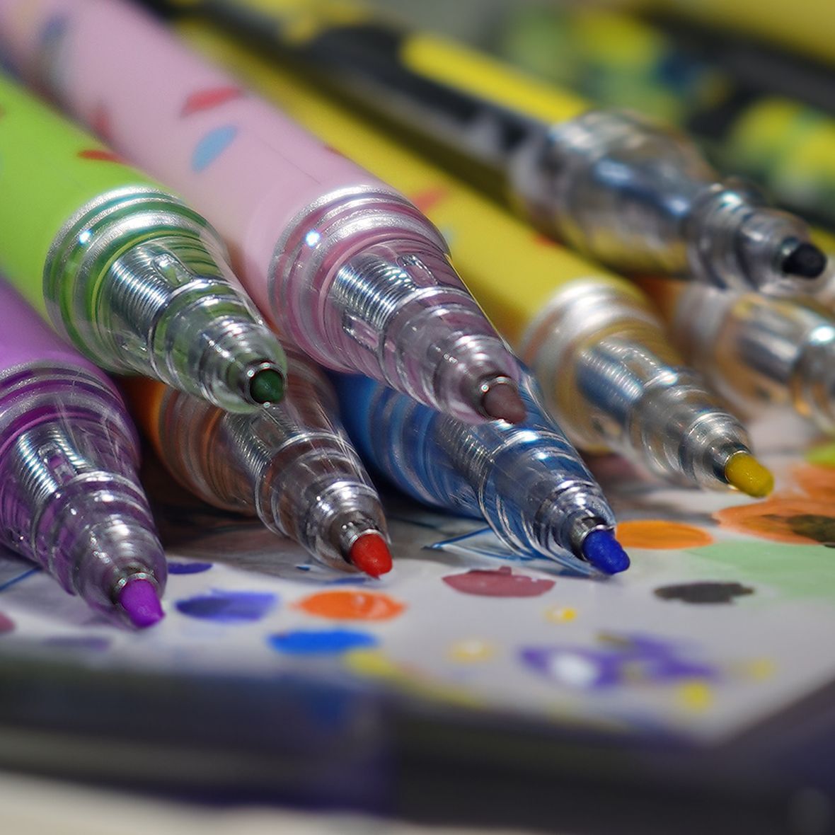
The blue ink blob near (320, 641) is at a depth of 5.0 inches.
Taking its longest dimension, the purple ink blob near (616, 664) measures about 0.5 inches.
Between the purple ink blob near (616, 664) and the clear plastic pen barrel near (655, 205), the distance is 1.9 inches.
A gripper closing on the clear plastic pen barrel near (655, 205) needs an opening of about 0.5 inches.
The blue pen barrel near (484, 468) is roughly 0.4 inches across.
